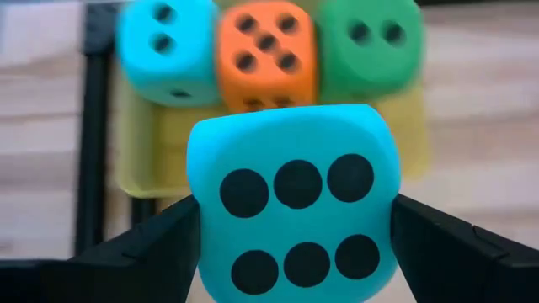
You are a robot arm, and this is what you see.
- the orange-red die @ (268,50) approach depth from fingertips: 132 millimeters
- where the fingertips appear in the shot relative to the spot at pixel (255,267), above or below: above
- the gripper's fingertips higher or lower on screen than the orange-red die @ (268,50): lower
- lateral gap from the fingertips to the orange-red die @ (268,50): left 14 millimeters
